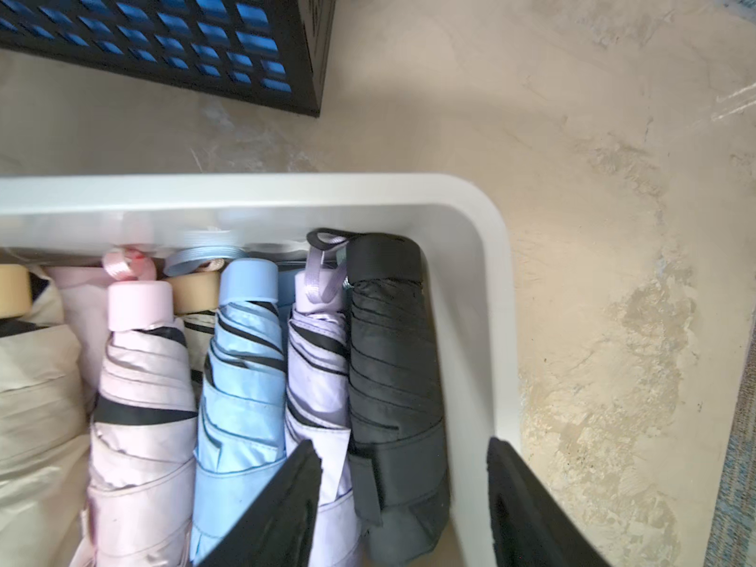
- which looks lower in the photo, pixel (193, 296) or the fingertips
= the fingertips
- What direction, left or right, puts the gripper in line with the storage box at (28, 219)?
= left
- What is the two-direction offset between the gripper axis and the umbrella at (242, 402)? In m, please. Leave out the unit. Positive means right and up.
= (-0.087, -0.040)
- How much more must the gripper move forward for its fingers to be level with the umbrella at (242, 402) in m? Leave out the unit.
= 0.060
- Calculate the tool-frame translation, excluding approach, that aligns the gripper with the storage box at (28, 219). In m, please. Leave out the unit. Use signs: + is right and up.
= (-0.133, 0.056)
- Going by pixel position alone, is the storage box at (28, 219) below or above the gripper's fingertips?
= above
